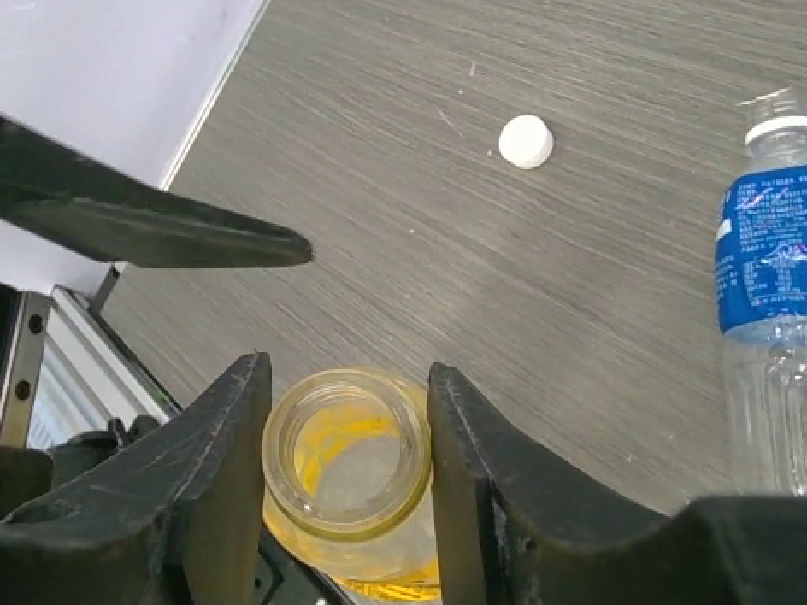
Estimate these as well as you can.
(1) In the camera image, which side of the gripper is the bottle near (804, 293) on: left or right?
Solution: Right
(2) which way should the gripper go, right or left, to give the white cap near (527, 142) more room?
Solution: Left
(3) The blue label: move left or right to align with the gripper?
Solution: Left
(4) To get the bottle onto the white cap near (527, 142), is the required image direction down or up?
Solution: Up
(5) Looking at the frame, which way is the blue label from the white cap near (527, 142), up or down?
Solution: Down
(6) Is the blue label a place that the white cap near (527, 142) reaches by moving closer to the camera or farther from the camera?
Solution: Closer
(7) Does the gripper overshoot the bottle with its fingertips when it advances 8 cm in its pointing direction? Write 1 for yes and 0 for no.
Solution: 0
